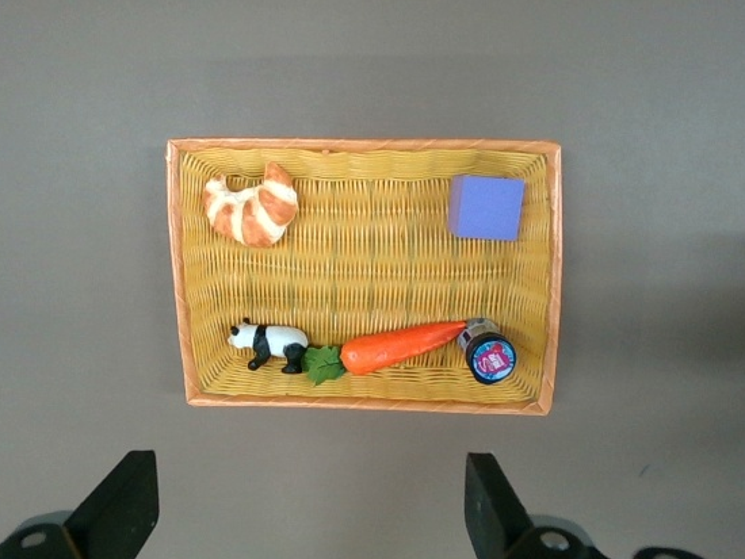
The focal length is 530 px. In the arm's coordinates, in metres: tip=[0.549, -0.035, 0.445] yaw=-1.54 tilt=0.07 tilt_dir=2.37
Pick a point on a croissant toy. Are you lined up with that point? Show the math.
Croissant toy: at (253, 215)
Spot straight below the gripper: (353, 288)
Error right in the image ≈ -0.101 m
Error up in the image ≈ 0.085 m
Image right, in the arm's axes = (cos(yaw), sin(yaw)) = (cos(-1.54), sin(-1.54)) = (0.031, -1.000)
Image up, in the arm's axes = (-sin(yaw), cos(yaw)) = (1.000, 0.031)
Move = error right · image right + error up · image up = -0.101 · (0.031, -1.000) + 0.085 · (1.000, 0.031) = (0.082, 0.104) m
New position = tip + move = (0.549, -0.035) + (0.082, 0.104) = (0.631, 0.069) m
Distance to move = √(0.082² + 0.104²) = 0.132 m
Lined up (within 0.02 m)? 0.132 ≥ 0.02, so no
